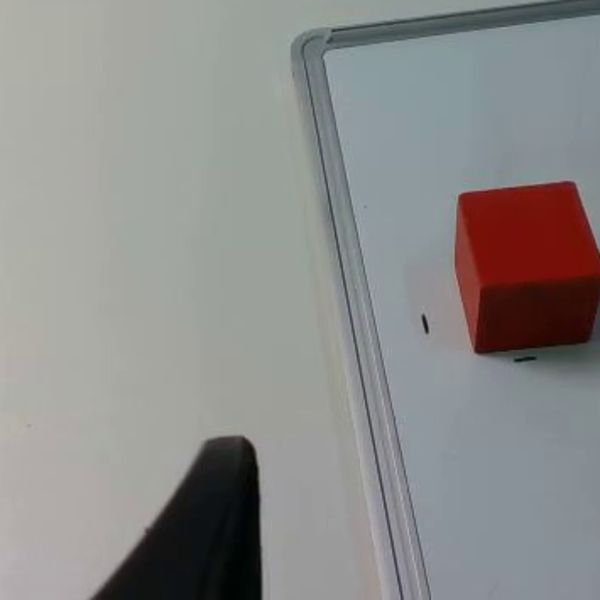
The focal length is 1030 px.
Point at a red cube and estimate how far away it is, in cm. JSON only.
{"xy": [529, 262], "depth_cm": 40.7}
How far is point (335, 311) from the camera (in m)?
0.465
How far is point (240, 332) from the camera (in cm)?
46.3
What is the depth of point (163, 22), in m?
0.616
